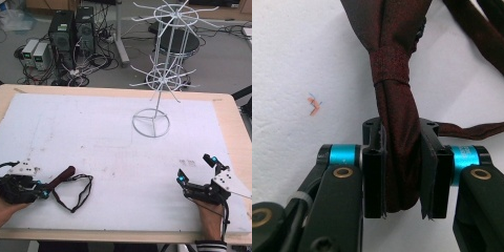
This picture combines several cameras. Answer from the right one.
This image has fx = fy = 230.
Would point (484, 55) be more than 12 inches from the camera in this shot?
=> no
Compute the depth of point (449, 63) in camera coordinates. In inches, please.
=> 5.8 inches
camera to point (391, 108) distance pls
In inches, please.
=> 3.7 inches
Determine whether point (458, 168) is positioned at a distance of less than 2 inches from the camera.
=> no
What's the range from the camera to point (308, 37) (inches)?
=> 5.7 inches
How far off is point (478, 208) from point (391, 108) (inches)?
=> 1.9 inches
